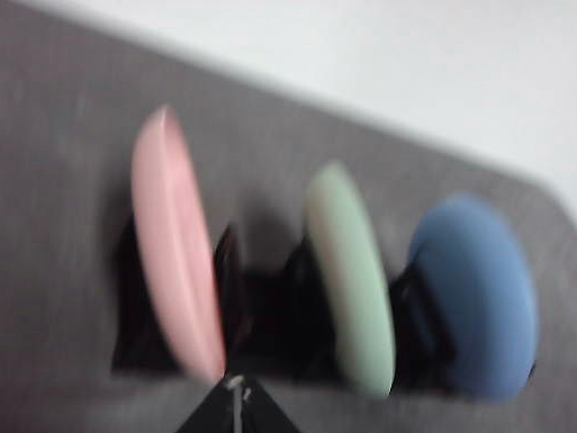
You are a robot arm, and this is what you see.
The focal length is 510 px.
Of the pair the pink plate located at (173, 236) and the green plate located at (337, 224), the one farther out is the green plate.
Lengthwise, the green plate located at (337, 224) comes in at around 18.0 cm.
